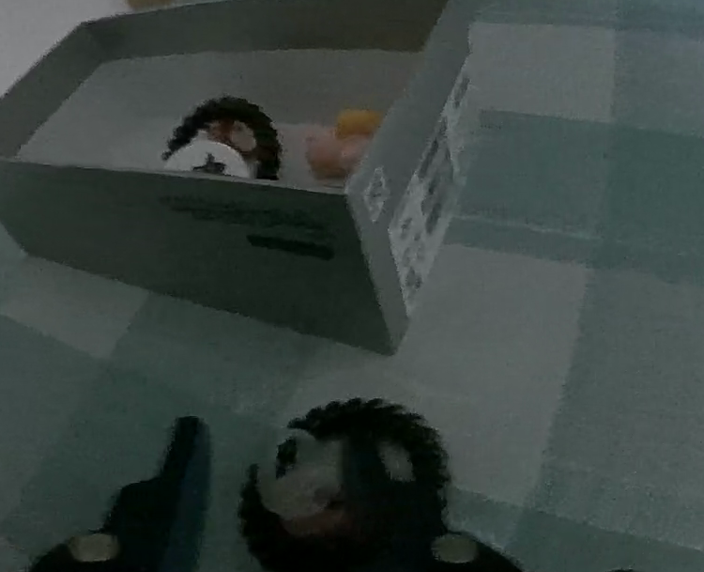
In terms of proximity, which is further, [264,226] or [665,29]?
[665,29]

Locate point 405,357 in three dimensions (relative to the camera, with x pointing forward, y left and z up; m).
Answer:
(0.161, -0.015, -0.020)

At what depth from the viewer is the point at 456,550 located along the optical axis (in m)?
0.08

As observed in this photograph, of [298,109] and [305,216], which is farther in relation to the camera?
[298,109]

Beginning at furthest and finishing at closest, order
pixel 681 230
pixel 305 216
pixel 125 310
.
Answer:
pixel 125 310 → pixel 681 230 → pixel 305 216

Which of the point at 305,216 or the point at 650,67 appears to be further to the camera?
the point at 650,67

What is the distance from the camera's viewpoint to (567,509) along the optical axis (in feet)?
0.41

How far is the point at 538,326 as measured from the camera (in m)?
0.16

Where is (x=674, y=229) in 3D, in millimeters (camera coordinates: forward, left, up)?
(163, -103, 17)

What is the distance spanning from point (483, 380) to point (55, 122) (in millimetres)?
212

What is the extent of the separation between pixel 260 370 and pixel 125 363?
0.163 feet

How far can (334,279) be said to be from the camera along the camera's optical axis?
0.14 meters

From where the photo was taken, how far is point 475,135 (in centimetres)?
20.4

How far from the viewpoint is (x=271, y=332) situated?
6.94 inches

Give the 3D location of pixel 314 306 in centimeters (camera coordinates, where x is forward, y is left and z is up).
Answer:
(15.8, 1.0, -0.6)

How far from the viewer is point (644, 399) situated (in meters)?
0.14

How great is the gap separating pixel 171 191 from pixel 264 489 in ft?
0.25

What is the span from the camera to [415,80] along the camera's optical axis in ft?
0.45

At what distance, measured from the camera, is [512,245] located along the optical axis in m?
0.18

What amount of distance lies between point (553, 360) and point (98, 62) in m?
0.24

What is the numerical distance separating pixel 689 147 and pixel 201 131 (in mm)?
186

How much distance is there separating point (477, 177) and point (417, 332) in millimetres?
65

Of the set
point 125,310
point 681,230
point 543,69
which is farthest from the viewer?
point 543,69
